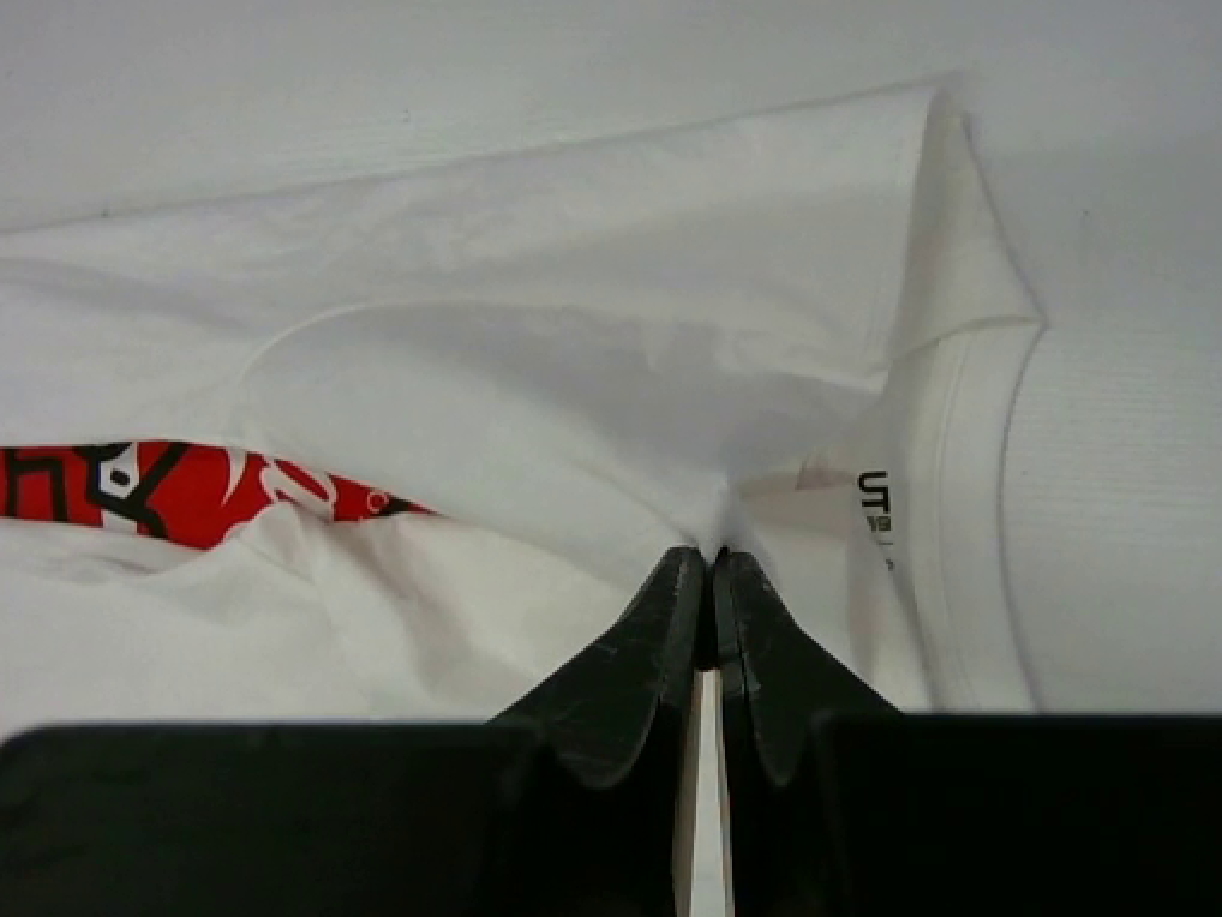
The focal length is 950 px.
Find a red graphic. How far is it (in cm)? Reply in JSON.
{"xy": [174, 490], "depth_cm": 38.3}
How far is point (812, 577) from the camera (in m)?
0.319
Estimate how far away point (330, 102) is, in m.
0.372
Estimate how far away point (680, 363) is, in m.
0.326
